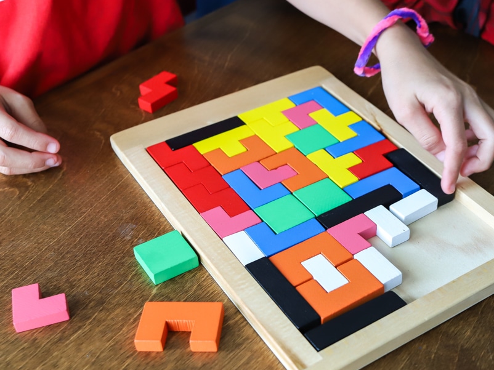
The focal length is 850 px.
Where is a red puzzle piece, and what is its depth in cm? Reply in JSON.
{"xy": [177, 156], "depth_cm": 63.5}
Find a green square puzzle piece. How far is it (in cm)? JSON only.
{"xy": [166, 257], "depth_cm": 55.9}
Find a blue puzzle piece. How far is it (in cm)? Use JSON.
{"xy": [283, 237], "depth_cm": 56.8}
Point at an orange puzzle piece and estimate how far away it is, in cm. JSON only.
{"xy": [180, 321], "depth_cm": 52.5}
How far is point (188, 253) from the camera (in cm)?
56.1
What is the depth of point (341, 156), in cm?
63.8
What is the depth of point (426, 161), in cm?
63.1
